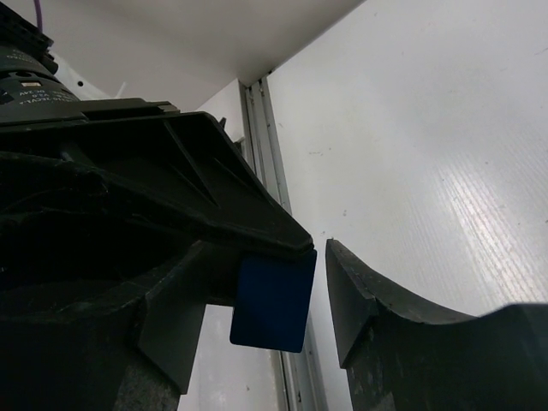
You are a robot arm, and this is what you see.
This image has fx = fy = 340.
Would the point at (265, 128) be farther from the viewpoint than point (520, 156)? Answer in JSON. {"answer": true}
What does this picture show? It shows a close-up of a black robotic gripper with a dark blue block between its fingers, in front of a shiny white surface.
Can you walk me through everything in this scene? Black gripper parts fill the left and bottom of the view, with a dark blue block between the two fingers. Behind them is a glossy white surface, with a grey metallic strip running along its edge. Part of a dark device with some lettering on it shows at the upper left.
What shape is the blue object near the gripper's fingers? It looks like a rectangular block with slightly rounded corners.
